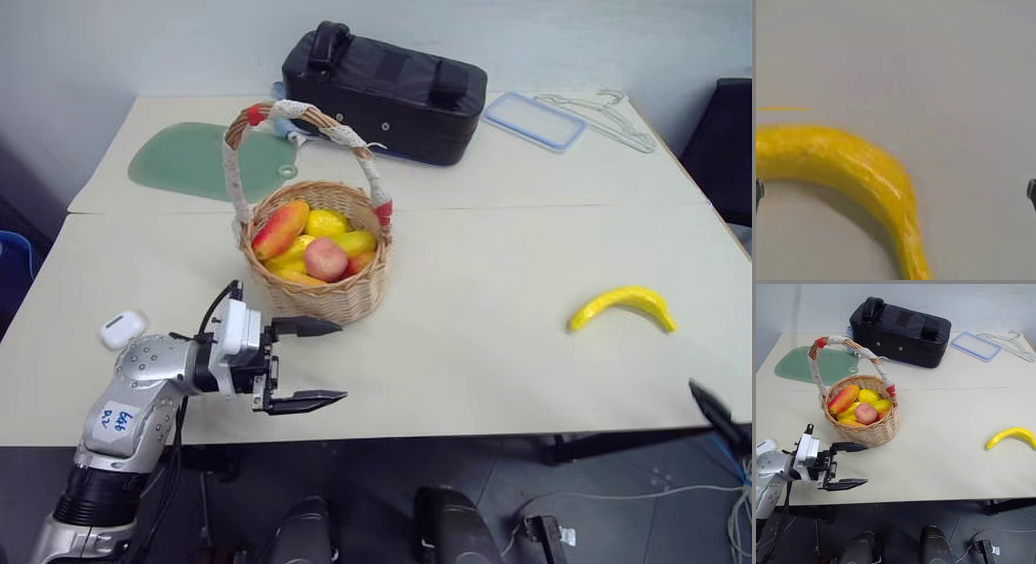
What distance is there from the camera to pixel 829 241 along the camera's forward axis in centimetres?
17.8

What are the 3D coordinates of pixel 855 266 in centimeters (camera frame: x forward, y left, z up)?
(17.1, 1.8, -5.7)

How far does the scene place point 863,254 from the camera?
0.18 m

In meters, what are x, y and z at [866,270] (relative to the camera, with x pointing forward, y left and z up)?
(0.171, 0.013, -0.058)

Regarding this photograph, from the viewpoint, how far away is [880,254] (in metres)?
0.18

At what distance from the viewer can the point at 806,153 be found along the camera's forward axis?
0.18 meters

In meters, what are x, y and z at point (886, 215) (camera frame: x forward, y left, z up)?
(0.174, 0.004, -0.034)

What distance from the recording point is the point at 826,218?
18.6 centimetres

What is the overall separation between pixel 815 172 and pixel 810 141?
15 millimetres

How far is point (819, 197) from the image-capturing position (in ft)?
0.63

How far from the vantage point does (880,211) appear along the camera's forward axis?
176 mm

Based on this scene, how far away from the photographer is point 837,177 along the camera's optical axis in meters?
0.18

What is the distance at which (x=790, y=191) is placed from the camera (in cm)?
19.3
